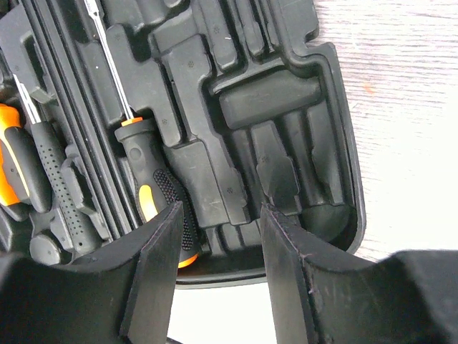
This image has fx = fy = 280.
- Assuming grippers parked at each side edge of the image and the closer one picks things up, will the right gripper pick up the screwdriver at (159, 189)?
a: no
b: yes
- a: no
- To push the screwdriver at (159, 189) off the farther of the photo's left and right edges, which side of it do I poke, left or right?
a: right
b: left
- b: left
